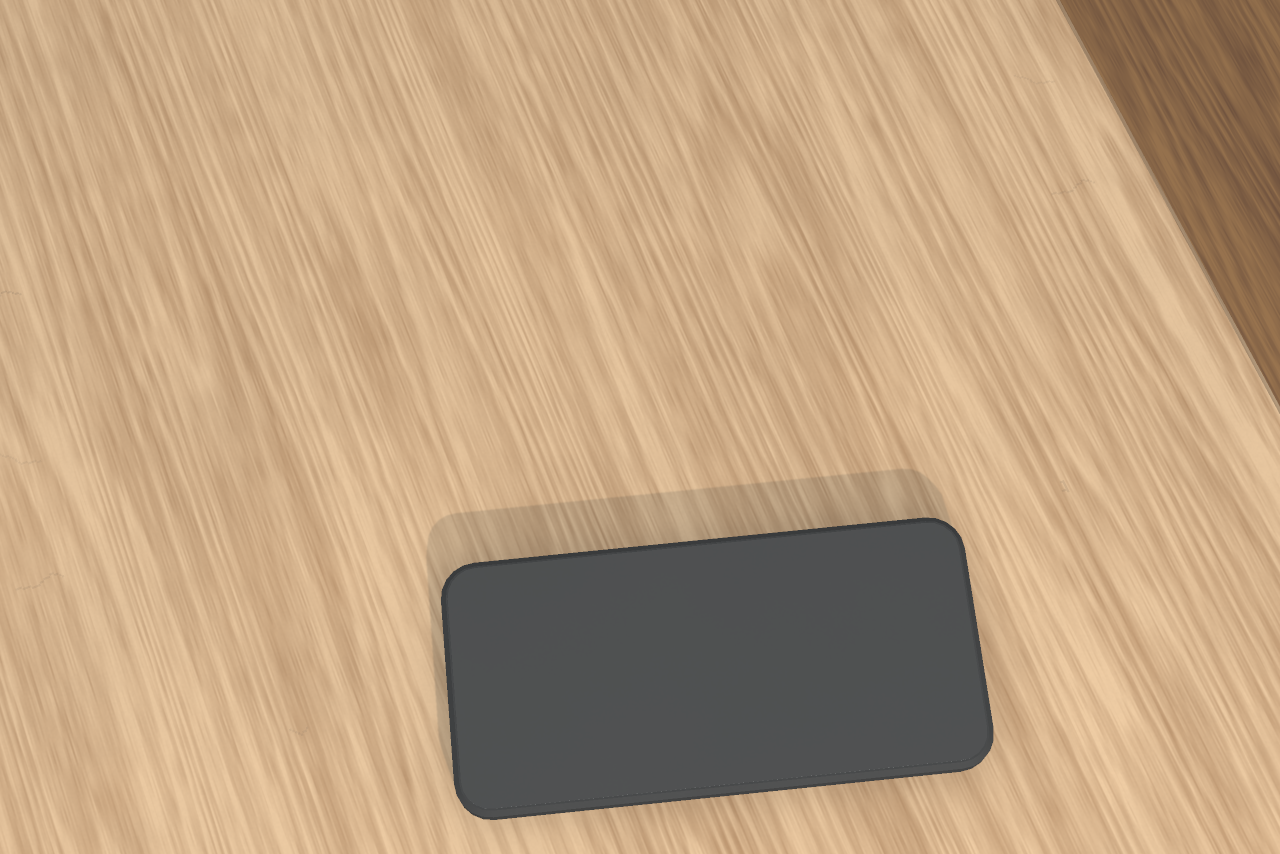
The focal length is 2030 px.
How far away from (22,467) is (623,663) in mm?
179

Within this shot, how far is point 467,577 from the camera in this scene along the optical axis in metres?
0.551

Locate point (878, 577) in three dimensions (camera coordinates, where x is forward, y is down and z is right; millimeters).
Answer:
(550, 41, 65)

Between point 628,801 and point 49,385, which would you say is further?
point 49,385

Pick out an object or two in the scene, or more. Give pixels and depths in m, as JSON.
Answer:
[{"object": "phone", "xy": [713, 668], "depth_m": 0.542}]

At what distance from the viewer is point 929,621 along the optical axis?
1.790ft

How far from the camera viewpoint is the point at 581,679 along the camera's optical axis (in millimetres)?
541

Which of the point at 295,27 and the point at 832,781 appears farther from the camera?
the point at 295,27

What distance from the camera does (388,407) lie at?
57.6cm

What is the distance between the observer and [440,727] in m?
0.546

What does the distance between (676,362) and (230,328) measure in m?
0.129

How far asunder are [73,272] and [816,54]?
229 mm

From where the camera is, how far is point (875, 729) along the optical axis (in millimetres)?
536

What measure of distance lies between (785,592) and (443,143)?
17.0 centimetres

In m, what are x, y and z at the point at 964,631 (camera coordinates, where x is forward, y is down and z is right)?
(0.544, 0.055, 0.087)

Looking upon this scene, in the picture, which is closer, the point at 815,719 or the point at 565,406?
the point at 815,719

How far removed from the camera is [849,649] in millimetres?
543

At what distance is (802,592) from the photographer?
0.548 metres
